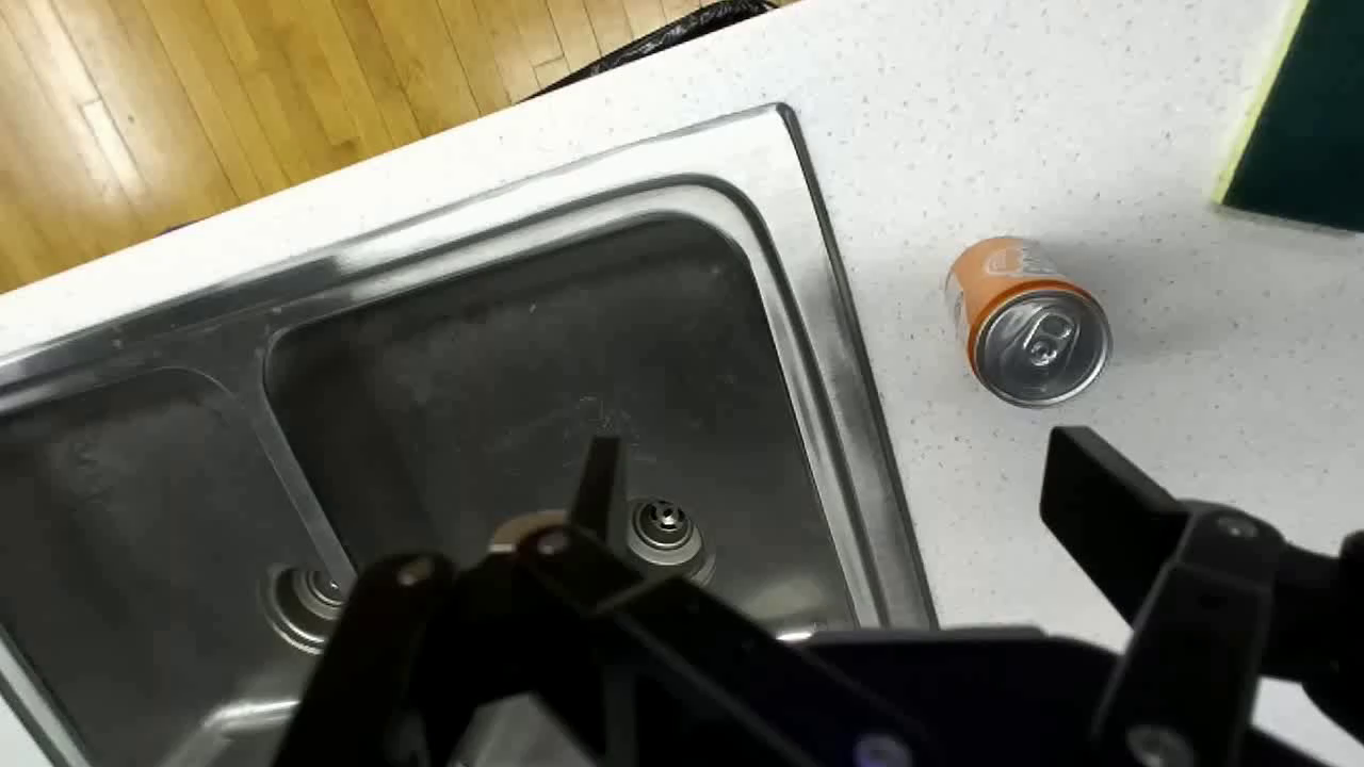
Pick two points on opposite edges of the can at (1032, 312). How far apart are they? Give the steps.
True size ~ 5.3 cm
Endpoints: (973, 371), (1067, 278)
Size in the image = sqrt((1067 - 973)**2 + (371 - 278)**2) = 132 px
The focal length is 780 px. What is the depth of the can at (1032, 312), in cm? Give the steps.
Distance from the camera = focal length * true size / size in the image = 780 * 5.3 / 132 = 31.3 cm
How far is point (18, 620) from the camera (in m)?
0.740
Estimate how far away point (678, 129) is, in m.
0.428
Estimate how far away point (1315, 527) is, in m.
0.438
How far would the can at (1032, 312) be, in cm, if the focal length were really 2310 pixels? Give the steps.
Distance from the camera = focal length * true size / size in the image = 2310 * 5.3 / 132 = 92.8 cm
